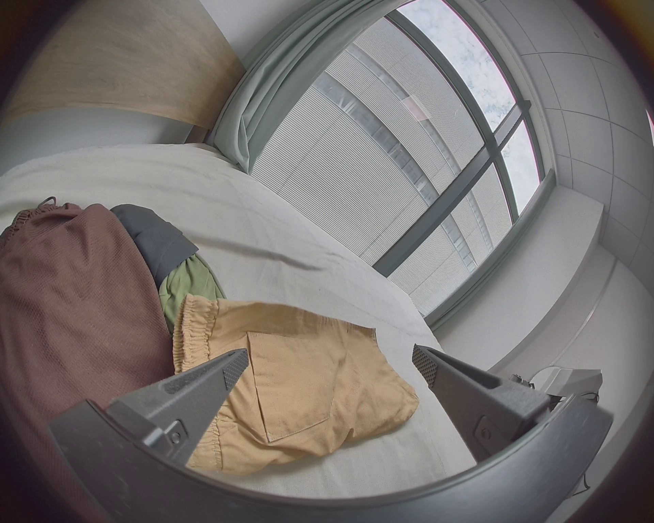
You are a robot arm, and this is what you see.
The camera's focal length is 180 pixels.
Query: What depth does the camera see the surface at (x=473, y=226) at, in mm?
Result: 1363 mm
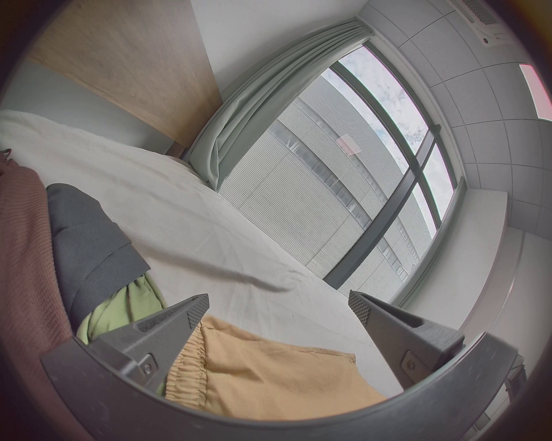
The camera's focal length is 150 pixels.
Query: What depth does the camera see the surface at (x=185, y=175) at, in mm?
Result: 619 mm
